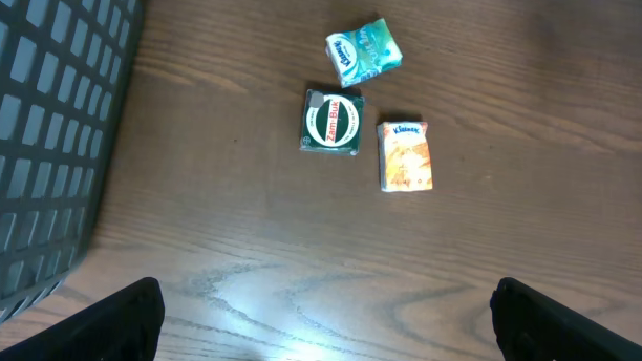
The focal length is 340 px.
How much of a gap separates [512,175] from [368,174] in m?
0.173

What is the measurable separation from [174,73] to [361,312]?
333 mm

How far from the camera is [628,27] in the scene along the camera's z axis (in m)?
0.423

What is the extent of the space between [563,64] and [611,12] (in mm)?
98

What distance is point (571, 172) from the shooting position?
404mm

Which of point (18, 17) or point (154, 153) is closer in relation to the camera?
point (18, 17)

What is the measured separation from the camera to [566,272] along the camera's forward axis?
0.396m

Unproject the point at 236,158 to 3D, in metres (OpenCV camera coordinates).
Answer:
(-0.092, -0.024, 0.373)

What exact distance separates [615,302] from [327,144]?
0.392 meters

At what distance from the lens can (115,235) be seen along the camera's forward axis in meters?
0.359

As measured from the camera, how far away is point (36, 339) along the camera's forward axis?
0.203 ft

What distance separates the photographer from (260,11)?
1.264 ft

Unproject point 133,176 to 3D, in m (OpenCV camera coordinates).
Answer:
(-0.200, -0.004, 0.363)

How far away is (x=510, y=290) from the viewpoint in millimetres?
87

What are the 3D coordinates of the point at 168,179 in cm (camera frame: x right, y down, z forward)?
(-16.4, -0.1, 36.6)

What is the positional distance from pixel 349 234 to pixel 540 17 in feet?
1.175

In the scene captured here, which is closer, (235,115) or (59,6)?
(59,6)

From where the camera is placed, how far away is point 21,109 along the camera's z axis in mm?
212

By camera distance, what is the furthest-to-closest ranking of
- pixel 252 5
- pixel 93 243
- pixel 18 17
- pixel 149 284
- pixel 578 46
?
pixel 578 46 → pixel 252 5 → pixel 93 243 → pixel 18 17 → pixel 149 284

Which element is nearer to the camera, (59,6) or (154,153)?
(59,6)

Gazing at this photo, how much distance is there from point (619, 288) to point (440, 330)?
228mm

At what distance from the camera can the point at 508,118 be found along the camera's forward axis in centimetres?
40.2

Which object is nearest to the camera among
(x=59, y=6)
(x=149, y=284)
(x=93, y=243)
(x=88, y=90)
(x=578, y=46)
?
(x=149, y=284)
